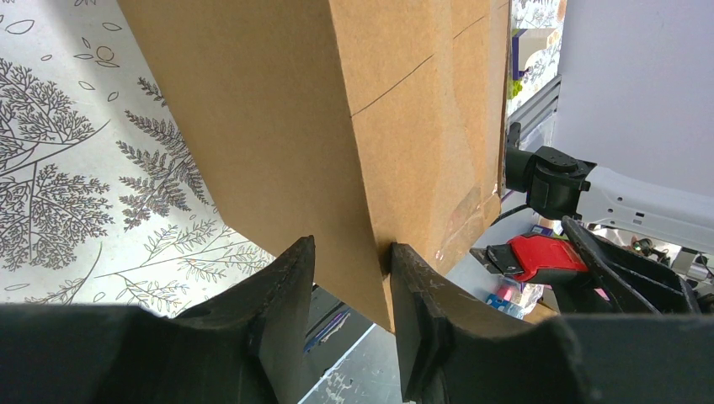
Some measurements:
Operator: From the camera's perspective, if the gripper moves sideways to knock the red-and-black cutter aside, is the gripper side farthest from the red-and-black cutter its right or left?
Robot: left
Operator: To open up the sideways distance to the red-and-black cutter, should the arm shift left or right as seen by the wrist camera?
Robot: left
